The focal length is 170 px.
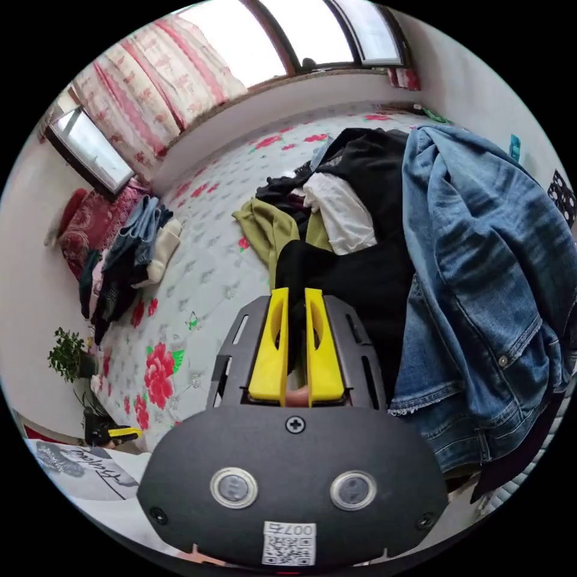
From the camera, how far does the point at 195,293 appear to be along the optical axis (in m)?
0.43

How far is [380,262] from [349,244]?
0.06 meters

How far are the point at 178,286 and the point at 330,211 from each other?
49.4cm

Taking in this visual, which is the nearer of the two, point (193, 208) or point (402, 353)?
point (402, 353)

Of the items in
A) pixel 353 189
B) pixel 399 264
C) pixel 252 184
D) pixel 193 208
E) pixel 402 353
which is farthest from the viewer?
pixel 193 208

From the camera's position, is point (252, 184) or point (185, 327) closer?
point (185, 327)

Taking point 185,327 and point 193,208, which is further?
point 193,208

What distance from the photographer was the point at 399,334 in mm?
167

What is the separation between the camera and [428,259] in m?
0.15

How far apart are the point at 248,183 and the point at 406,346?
731 mm

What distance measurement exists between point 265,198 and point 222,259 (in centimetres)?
21.1

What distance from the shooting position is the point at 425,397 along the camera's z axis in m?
0.11

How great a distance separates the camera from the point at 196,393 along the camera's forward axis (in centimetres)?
30.1

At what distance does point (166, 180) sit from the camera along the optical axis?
113.1 centimetres

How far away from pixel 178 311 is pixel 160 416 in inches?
12.57

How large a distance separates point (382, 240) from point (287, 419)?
9.70 inches

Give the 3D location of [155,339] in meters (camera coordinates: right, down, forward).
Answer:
(-0.433, 0.147, 0.429)

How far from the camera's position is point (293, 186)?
0.39 meters

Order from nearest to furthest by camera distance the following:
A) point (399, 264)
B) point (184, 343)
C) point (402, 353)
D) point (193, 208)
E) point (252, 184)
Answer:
point (402, 353)
point (399, 264)
point (184, 343)
point (252, 184)
point (193, 208)

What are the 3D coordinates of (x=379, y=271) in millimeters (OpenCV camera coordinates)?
(118, -30, 202)

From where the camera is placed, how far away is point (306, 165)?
1.559 ft

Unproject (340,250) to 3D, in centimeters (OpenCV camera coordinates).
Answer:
(7.8, -6.6, 24.7)

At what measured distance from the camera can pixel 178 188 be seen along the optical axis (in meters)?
1.09
